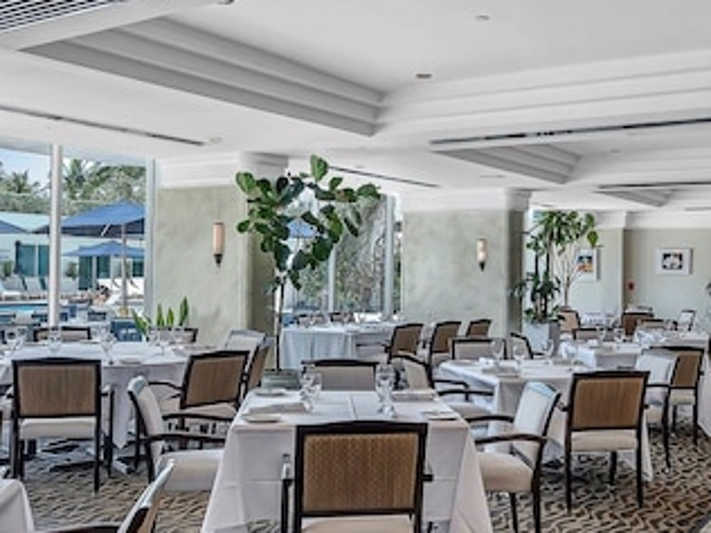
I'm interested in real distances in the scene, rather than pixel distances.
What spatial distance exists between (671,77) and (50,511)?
5.38m

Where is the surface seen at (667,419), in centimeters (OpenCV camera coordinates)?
(236, 116, 642)

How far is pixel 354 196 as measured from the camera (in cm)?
712

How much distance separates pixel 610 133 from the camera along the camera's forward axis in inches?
311

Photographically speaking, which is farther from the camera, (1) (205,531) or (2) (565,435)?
(2) (565,435)

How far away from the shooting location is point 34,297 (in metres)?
10.6

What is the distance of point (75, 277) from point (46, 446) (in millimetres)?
3908

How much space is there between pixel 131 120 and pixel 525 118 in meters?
3.58

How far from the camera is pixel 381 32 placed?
635 cm

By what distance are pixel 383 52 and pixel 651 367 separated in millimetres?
3412

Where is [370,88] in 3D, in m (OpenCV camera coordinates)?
(0.15, -1.66, 8.19)

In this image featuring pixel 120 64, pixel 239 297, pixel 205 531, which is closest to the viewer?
pixel 205 531

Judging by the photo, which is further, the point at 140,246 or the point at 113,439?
the point at 140,246

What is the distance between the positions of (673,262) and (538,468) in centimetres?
1443

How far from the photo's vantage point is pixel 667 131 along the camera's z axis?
8.08 m

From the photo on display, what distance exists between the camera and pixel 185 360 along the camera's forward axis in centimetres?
700

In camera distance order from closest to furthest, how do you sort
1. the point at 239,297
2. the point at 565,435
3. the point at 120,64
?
the point at 565,435 < the point at 120,64 < the point at 239,297

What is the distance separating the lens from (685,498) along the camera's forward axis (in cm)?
565

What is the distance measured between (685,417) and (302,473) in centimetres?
643

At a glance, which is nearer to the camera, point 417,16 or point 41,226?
point 417,16

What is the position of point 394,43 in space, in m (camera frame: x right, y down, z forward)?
(0.31, -1.69, 6.63)

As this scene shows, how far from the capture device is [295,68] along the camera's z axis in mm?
7357

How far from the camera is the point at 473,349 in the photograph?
7.64 m
